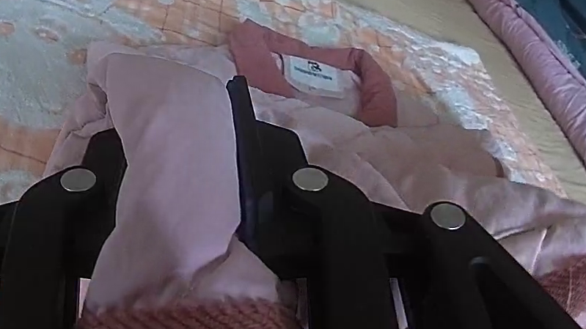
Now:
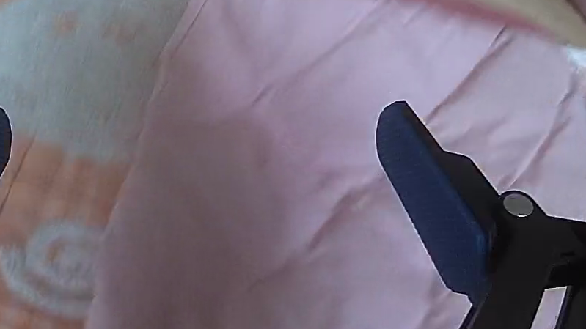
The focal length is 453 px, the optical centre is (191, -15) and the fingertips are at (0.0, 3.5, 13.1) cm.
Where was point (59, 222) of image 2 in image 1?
[7, 170]
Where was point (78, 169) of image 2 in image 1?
[18, 134]
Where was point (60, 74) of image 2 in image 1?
[3, 65]
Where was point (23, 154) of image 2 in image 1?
out of view
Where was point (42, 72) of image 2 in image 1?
out of view
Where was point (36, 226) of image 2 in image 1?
out of view
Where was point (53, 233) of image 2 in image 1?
[3, 178]
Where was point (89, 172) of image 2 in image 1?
[25, 136]
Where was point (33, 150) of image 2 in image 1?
out of view
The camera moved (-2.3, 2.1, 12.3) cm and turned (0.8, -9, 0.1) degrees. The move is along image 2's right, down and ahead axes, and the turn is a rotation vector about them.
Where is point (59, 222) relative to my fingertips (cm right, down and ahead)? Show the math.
In image 1: (7, 170)
Lens distortion: noticeable, but triangulation still works here
With the camera's turn undone = (7, 170) rotated by (-0.8, 9, -0.1) degrees = (85, 168)
Parallax in y = 168 - 222 = -54 px
Pixels from centre = 168 - (-15) = 183 px
Depth = (focal length * move down - pixels from centre * move ahead) / parallax = (453 * 2.1 - 183 * 12.3) / (-54) = (951.3 - 2250.9) / (-54) = -1299.6 / (-54) = 24.1 cm
Right of the camera ≈ -8.1 cm
Down from the camera ≈ 14.5 cm
Offset = (right, down, depth) - fingertips = (-8.1, 14.5, 24.1) - (0.0, 3.5, 13.1) = (-8.1, 11.0, 11.0) cm
Between the fingers? no
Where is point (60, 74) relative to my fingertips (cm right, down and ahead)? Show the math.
In image 1: (3, 65)
Lens distortion: too large to triangulate
Estimated depth ≈ 33.5 cm
Right of the camera ≈ -10.1 cm
Down from the camera ≈ 6.9 cm
Offset = (right, down, depth) - fingertips = (-10.1, 6.9, 33.5) - (0.0, 3.5, 13.1) = (-10.1, 3.4, 20.4) cm
Between the fingers? no
